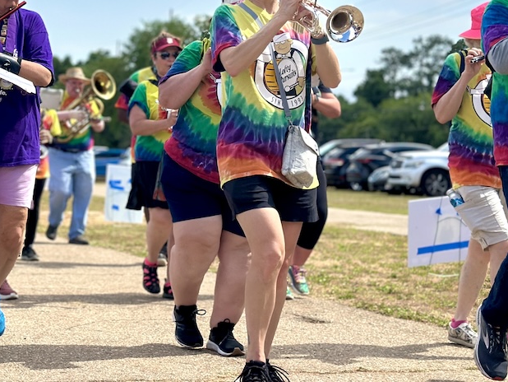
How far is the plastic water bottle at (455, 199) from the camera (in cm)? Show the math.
Edge pixels: (449, 188), (460, 205)
Physical size ~ 12.2 cm
Size in the image = sqrt((460 - 449)**2 + (205 - 188)**2) = 20 px
Focal length ~ 980 px
Depth = focal length * physical size / size in the image = 980 * 12.2 / 20 = 597.8 cm
